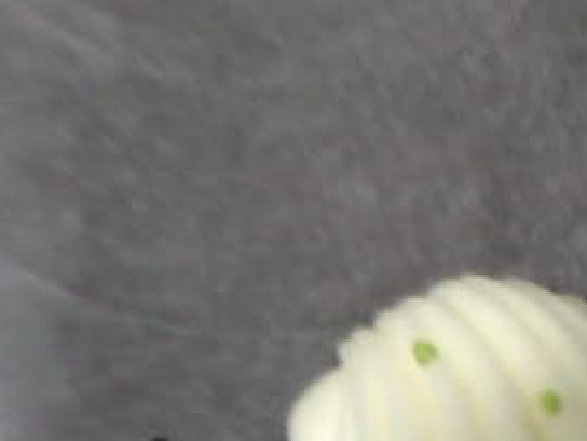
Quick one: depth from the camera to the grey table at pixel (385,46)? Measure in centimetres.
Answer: 16 cm
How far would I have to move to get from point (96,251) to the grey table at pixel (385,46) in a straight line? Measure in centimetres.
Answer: 6 cm
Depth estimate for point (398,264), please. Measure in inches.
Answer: 6 in
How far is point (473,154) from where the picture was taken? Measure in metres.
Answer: 0.15 m
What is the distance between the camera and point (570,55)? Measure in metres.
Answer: 0.15 m
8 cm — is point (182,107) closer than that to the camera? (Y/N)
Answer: N
